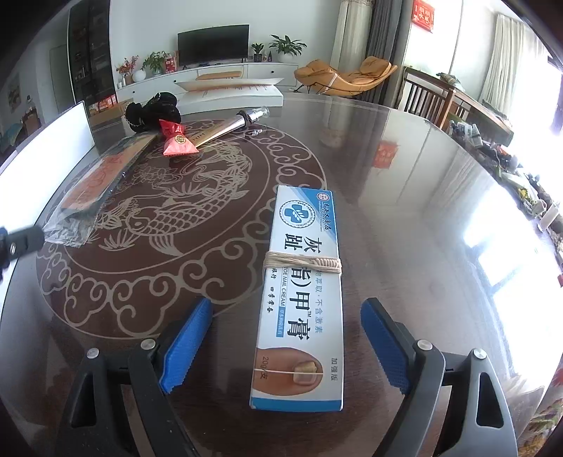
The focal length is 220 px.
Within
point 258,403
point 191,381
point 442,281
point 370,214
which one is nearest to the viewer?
point 258,403

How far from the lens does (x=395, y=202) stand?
0.195 metres

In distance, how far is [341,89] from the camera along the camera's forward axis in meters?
1.610

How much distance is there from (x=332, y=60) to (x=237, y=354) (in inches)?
123.11

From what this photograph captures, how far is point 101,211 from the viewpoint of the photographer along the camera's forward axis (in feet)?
0.521

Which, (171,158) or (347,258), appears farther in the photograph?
(171,158)

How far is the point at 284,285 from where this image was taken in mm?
105

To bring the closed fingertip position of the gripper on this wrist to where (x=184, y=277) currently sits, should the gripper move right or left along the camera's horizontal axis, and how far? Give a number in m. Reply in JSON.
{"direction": "left", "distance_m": 0.065}

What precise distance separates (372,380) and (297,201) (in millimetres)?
123

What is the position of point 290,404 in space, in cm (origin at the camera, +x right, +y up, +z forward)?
(0.2, -6.7, 6.9)

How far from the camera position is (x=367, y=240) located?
16.0cm

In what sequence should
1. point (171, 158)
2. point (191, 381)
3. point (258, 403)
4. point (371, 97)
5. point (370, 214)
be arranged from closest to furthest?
point (258, 403) < point (191, 381) < point (370, 214) < point (171, 158) < point (371, 97)

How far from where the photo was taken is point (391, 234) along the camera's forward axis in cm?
16.7

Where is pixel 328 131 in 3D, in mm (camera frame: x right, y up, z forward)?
(66, 160, 286)

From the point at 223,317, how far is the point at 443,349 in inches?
5.88

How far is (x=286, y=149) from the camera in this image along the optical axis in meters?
0.237

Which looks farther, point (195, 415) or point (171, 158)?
point (171, 158)

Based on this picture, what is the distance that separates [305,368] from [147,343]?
0.067m

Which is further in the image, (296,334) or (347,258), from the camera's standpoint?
(347,258)

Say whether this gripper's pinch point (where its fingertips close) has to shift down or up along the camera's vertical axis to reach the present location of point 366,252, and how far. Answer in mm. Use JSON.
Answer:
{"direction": "up", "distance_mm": 27}

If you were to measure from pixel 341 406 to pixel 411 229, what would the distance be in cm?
16.1

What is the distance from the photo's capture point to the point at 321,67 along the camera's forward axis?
1655mm

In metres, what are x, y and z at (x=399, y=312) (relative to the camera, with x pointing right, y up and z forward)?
(0.077, -0.048, 0.124)

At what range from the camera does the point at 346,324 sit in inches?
4.65

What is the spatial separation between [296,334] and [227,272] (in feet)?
0.209

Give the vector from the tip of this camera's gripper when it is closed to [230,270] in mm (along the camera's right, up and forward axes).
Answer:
(-35, 17, 6)

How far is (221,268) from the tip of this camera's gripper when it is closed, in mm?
46
